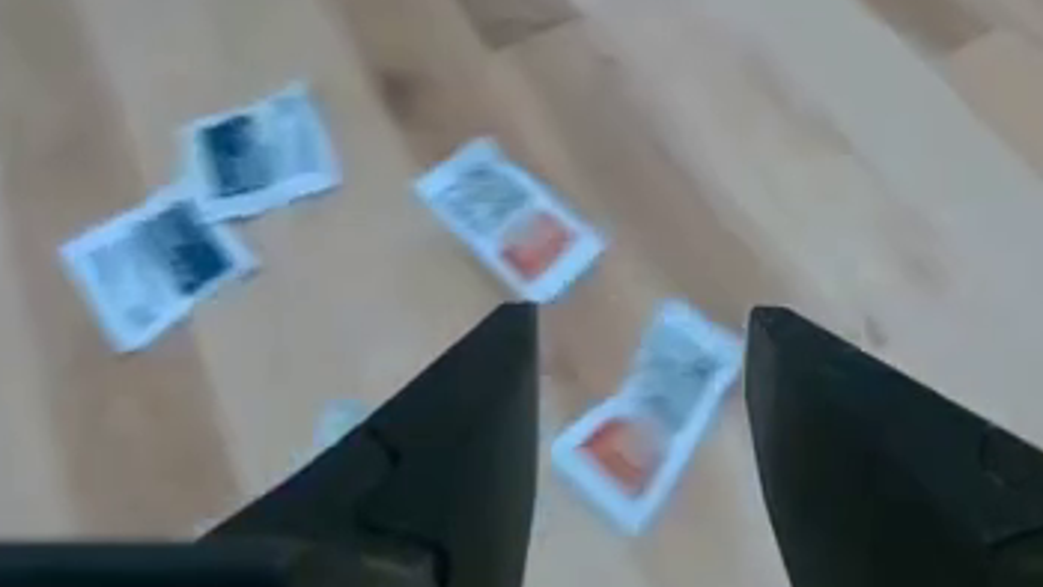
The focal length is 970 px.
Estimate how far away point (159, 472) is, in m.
0.28
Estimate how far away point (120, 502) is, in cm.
27.1
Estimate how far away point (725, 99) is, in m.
0.34
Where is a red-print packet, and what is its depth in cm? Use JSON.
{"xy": [645, 409], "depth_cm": 27.5}
